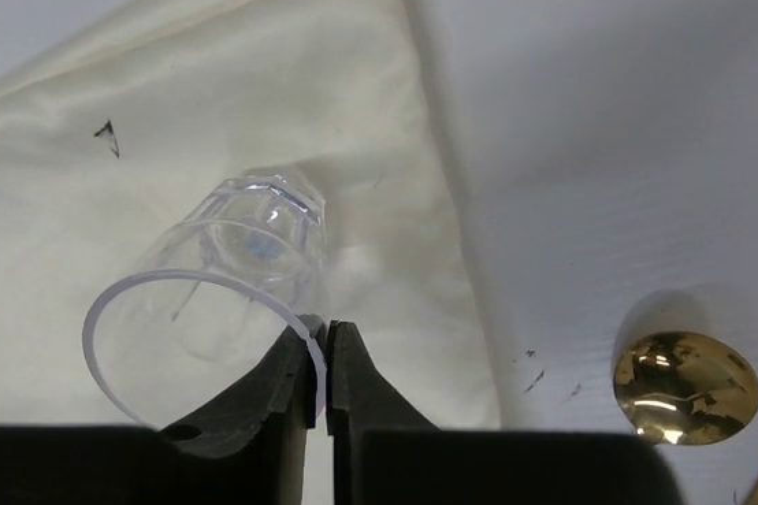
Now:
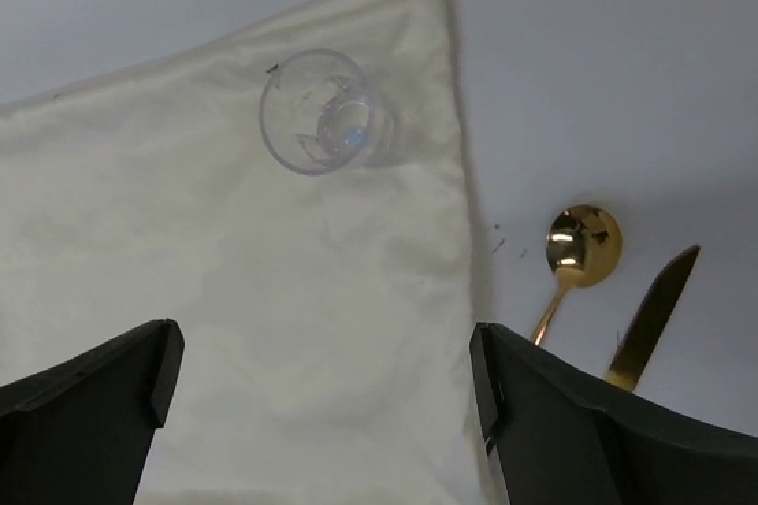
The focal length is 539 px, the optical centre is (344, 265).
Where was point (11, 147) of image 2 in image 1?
out of view
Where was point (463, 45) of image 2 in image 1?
[444, 65]
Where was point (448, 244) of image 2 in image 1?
[457, 398]
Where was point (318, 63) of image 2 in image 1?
[183, 118]
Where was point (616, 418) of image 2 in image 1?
on the gripper
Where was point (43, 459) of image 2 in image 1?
on the gripper
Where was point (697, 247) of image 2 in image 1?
out of view
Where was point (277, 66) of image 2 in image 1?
[109, 125]
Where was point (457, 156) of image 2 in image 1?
[457, 261]
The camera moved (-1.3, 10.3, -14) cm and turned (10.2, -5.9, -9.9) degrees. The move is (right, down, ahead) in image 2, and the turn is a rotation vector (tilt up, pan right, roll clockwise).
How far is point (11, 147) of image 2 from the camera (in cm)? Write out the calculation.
Same point in image 1: out of view, so can't triangulate
Estimated depth ≈ 43.7 cm
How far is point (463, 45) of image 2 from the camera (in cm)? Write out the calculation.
Same point in image 1: (444, 65)
Lens distortion: small
With the camera's turn undone = (444, 65) rotated by (-10.2, 5.9, 9.9) degrees = (521, 188)
Shift in y = 188 - 45 = 143 px
Pixels from centre = 188 - 265 = -77 px
Depth = (focal length * move down - pixels from centre * move ahead) / shift = (539 * 10.3 - (-77) * (-14)) / 143 = (5551.7 - 1078) / 143 = 4473.7 / 143 = 31.3 cm
